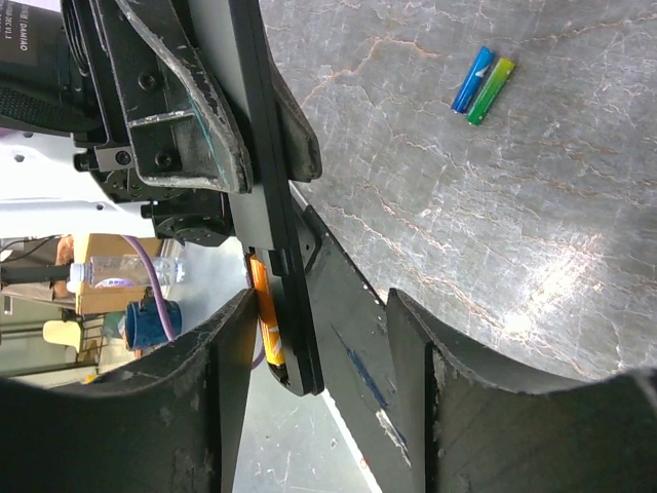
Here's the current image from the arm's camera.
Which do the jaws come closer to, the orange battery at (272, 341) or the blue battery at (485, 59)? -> The orange battery.
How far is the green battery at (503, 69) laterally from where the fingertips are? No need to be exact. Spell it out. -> One hundred sixteen millimetres to the right.
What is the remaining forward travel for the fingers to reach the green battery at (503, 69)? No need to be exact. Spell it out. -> One hundred sixty-four millimetres.
